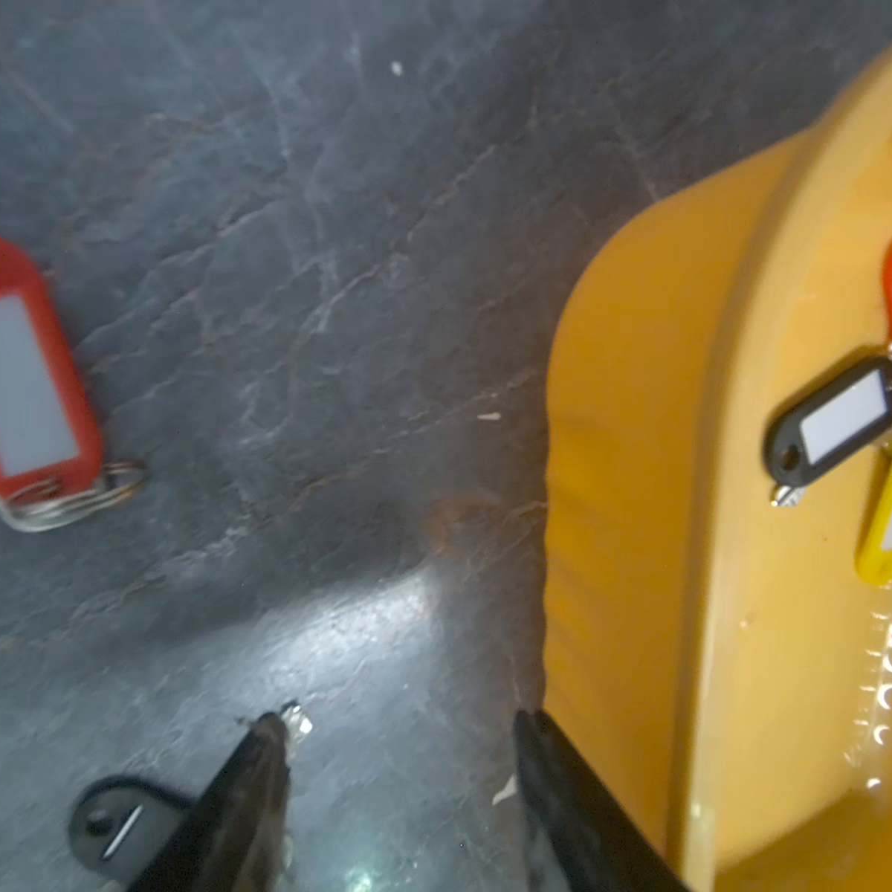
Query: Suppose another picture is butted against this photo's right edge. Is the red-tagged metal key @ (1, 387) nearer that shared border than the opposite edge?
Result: no
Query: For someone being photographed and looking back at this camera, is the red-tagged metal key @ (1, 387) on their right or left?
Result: right
